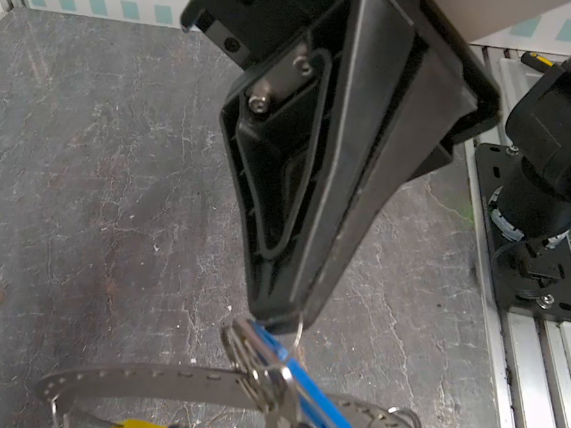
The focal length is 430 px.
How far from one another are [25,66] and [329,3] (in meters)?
0.61

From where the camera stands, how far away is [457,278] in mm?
418

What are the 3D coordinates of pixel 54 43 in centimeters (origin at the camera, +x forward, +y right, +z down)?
(60.7, -35.0, -24.2)

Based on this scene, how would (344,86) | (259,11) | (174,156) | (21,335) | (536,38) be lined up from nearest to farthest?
(344,86) → (259,11) → (21,335) → (174,156) → (536,38)

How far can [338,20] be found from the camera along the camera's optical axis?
0.387 ft

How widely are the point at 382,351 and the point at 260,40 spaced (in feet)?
0.94

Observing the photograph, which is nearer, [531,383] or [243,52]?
[243,52]

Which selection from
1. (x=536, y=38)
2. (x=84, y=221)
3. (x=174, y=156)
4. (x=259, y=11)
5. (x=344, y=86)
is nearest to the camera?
(x=344, y=86)

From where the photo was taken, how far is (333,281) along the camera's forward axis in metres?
0.10

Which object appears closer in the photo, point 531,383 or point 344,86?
point 344,86

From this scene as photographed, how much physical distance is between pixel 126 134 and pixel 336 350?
334 mm

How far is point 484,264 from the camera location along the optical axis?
429mm

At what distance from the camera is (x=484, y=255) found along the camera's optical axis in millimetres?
436

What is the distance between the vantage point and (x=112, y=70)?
0.58m

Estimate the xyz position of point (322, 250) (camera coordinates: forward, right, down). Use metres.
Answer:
(0.102, 0.008, 0.008)

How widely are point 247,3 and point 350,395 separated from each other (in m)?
0.29

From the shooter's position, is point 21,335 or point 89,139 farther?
point 89,139

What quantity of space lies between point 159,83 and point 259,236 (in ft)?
1.67

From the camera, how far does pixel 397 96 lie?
119mm

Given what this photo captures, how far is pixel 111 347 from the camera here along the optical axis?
346mm

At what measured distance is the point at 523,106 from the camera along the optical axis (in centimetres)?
37.2

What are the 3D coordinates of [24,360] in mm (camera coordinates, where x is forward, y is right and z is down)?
(332, -215, 112)
